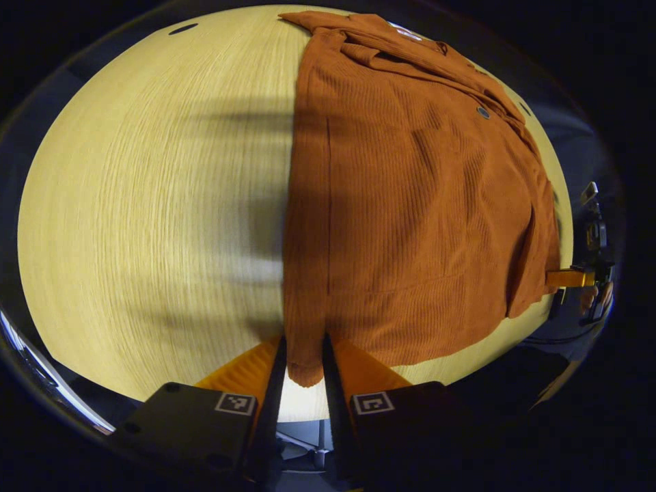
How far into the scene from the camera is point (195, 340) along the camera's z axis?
131mm

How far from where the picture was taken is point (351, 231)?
146mm

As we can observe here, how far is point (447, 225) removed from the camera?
172mm

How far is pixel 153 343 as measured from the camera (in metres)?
0.12

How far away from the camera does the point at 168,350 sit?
12.8 cm

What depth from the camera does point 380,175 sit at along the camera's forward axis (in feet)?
0.49

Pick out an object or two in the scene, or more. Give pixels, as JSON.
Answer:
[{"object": "round wooden table", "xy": [145, 204]}]

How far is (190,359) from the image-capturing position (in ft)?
0.43

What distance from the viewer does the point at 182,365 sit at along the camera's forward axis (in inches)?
5.18
